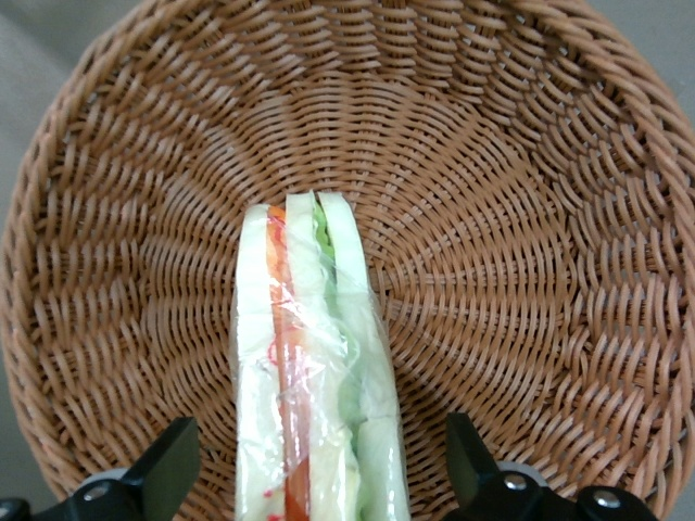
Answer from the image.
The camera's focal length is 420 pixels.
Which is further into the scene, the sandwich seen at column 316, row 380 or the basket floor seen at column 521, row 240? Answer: basket floor
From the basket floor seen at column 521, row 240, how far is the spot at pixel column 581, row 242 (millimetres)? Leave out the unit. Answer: 26
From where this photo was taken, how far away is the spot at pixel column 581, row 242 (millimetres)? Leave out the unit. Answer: 193
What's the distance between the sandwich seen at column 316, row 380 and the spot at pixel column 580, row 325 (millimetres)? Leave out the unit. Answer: 135
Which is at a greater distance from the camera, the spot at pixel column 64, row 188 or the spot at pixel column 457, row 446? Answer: spot at pixel column 64, row 188
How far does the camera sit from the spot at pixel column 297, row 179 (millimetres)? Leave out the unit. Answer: 212
